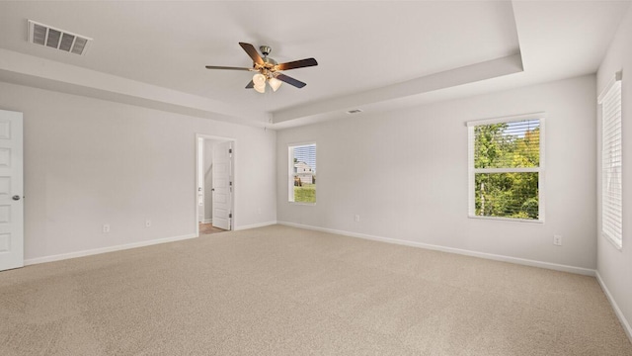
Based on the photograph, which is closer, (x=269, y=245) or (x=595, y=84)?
(x=595, y=84)

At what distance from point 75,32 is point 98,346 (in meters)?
2.96

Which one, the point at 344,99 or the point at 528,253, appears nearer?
the point at 528,253

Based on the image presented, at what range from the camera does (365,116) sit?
5492mm

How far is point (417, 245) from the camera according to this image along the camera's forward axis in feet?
15.8

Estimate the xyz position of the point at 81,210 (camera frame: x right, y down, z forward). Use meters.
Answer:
(-3.58, 0.49, 4.27)

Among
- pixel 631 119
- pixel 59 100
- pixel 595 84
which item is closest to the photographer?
pixel 631 119

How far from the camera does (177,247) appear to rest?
189 inches

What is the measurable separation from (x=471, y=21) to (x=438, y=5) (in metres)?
0.47

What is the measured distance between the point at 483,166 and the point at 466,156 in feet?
0.90

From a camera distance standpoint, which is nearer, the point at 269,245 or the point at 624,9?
the point at 624,9

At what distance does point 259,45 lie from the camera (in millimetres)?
3137

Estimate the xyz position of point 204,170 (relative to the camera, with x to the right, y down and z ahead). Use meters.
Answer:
(-3.16, -0.21, 7.97)

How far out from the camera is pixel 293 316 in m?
2.39

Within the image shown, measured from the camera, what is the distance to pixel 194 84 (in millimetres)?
4445

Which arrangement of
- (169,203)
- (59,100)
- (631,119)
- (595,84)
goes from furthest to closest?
(169,203) → (59,100) → (595,84) → (631,119)

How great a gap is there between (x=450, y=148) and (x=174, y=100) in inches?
183

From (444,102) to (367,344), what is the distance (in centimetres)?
385

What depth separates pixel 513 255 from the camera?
12.8 ft

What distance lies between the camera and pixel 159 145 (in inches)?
203

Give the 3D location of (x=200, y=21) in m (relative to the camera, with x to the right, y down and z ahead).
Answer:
(-1.10, -1.49, 2.67)

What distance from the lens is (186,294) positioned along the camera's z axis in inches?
112

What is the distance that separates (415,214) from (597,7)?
11.0 feet
